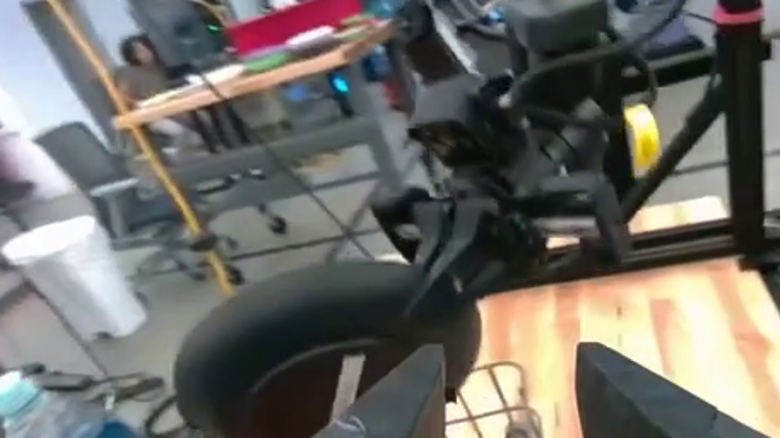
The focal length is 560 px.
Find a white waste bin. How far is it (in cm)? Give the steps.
Pixel: (64, 255)
Edges: (39, 228), (135, 327)
Size in pixels = √((135 - 39)² + (327 - 228)²) = 138 px
True size ≈ 61.1 cm
Distance from the camera = focal length × true size / size in pixels = 560 × 61.1 / 138 = 247.9 cm
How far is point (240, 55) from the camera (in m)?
2.355
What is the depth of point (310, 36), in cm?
223.8
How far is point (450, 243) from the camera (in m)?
0.318
